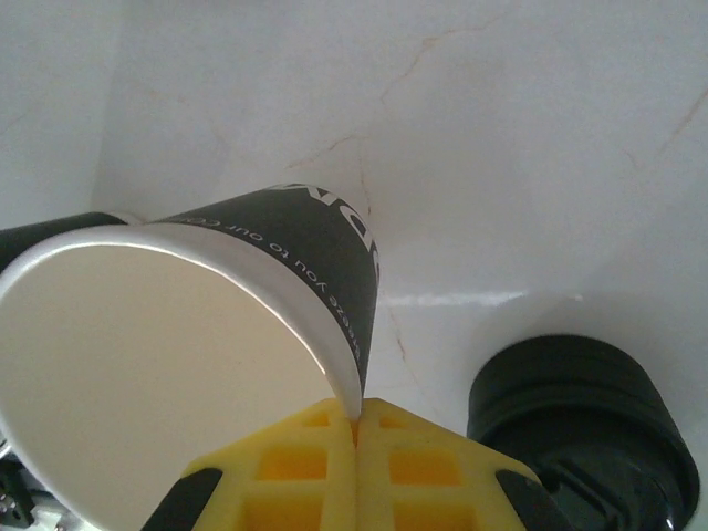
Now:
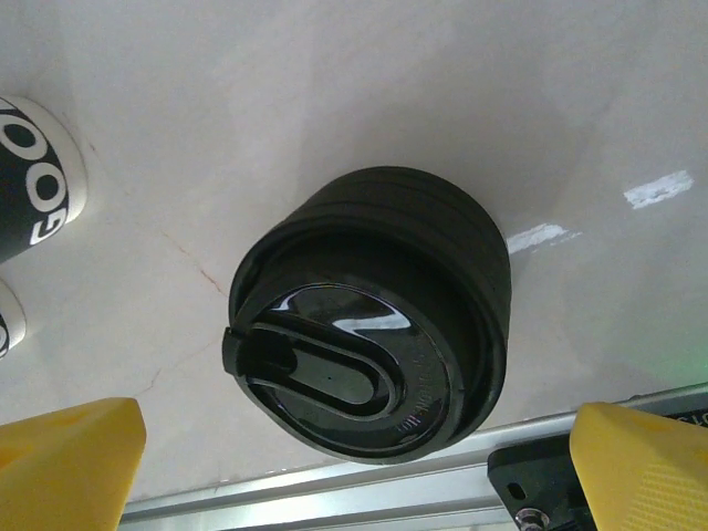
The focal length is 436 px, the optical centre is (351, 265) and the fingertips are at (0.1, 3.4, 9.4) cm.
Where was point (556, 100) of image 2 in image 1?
out of view
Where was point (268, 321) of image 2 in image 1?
[564, 466]
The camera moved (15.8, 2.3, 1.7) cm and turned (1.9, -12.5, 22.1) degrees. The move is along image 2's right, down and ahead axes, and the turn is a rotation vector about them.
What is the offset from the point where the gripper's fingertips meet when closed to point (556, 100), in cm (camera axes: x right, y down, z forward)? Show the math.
Match in image 1: out of view, so can't triangulate
Estimated depth ≈ 13.0 cm
Right of the camera = (x - centre x) * depth / focal length = (556 - 351) * 13.0 / 436 = 6.1 cm
Down from the camera = (y - centre y) * depth / focal length = (100 - 265) * 13.0 / 436 = -4.9 cm
Offset = (right, down, depth) - fingertips = (6.1, -4.9, 13.0) - (0.1, 3.4, 9.4) = (6.0, -8.3, 3.6) cm
Would closing now pinch that exact spot? no
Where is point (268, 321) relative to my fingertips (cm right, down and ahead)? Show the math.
Match in image 1: (564, 466)
Lens distortion: small
Corrected for the turn = (564, 466) rotated by (-1.9, 12.5, -22.1) degrees = (780, 386)
Shift in x = 780 - 268 = 512 px
Pixels from centre = 780 - 351 = 429 px
Depth = (focal length * move right - pixels from centre * move ahead) / shift = (436 * 15.8 - 429 * 1.7) / 512 = (6888.8 - 729.3) / 512 = 6159.5 / 512 = 12.0 cm
Right of the camera = (x - centre x) * depth / focal length = (268 - 351) * 12.0 / 436 = -2.3 cm
Down from the camera = (y - centre y) * depth / focal length = (321 - 265) * 12.0 / 436 = 1.5 cm
Offset = (right, down, depth) - fingertips = (-2.3, 1.5, 12.0) - (0.1, 3.4, 9.4) = (-2.4, -1.9, 2.6) cm
Would closing now pinch that exact spot? no
